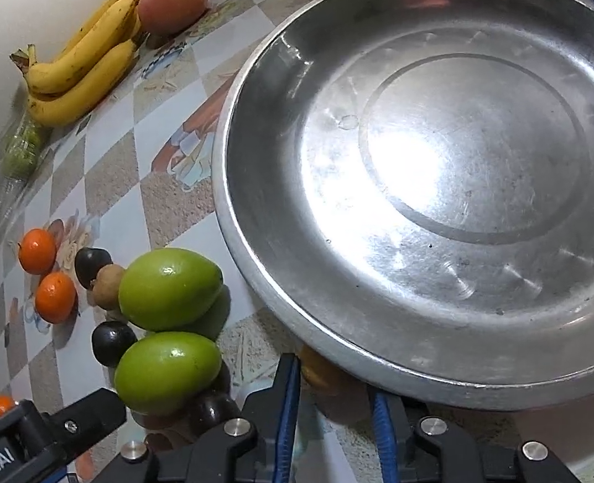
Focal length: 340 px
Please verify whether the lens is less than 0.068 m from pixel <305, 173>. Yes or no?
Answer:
No.
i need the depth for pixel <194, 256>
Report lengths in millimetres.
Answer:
Around 147 mm.
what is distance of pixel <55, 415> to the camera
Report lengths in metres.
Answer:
Around 0.095 m.
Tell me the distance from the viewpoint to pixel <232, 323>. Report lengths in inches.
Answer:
Around 6.0 in.
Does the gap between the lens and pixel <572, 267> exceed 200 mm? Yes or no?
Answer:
No.
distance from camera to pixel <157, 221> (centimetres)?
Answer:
Around 19.5 cm.
